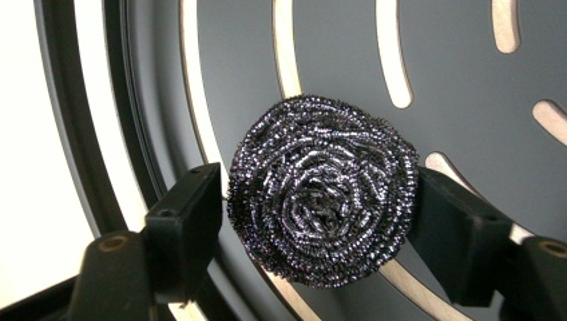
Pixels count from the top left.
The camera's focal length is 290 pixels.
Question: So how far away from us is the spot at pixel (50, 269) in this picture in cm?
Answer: Roughly 14.9 cm from the viewpoint.

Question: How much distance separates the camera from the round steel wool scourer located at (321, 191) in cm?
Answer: I'd estimate 6.9 cm.

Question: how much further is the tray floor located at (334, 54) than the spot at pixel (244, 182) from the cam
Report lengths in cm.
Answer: Just about 3.9 cm.

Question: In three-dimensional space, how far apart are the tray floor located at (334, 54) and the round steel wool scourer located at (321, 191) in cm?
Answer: Around 6.9 cm, point to point.

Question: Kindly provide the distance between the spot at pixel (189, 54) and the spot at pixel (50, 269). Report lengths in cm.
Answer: approx 13.2 cm

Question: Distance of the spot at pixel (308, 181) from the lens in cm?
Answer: Roughly 7.0 cm.

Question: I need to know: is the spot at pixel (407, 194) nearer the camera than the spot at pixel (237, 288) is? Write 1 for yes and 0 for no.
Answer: 1

